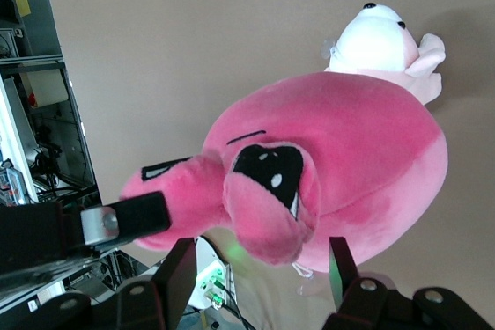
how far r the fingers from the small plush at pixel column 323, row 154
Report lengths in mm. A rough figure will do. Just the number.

56

